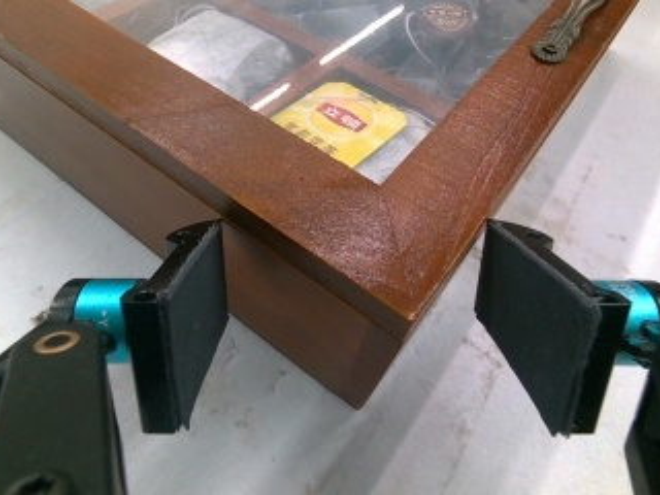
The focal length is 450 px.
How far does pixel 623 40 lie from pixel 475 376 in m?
0.245

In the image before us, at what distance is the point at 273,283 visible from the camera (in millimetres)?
99

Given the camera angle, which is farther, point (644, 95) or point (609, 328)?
point (644, 95)

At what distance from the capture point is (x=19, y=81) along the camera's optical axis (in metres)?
0.121

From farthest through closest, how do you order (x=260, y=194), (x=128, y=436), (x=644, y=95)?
(x=644, y=95) → (x=128, y=436) → (x=260, y=194)

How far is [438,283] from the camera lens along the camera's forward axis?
8.5cm

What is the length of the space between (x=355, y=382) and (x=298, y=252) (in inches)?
1.69

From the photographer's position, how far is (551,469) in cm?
12.5

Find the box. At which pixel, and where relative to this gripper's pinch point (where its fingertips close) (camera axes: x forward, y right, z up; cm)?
(310, 207), offset (-2.1, -1.0, 1.4)

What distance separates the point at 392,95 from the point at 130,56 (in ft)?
0.232

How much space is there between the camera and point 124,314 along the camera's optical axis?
68mm

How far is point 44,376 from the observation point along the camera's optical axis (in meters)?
0.057

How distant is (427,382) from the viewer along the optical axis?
0.134m

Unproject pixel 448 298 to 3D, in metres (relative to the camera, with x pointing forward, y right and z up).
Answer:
(0.151, 0.039, -0.017)

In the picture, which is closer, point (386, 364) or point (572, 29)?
point (386, 364)

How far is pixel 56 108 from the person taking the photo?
117 mm

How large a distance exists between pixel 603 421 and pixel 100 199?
173 millimetres

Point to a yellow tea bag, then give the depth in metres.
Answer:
(345, 122), 0.118 metres

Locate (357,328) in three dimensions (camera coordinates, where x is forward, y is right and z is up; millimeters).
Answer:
(94, 6, -17)
